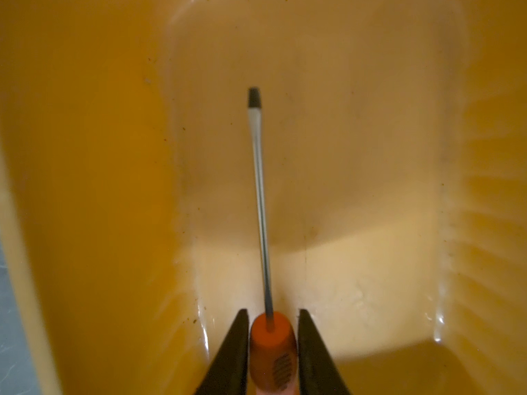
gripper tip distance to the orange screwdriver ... 1.8 cm
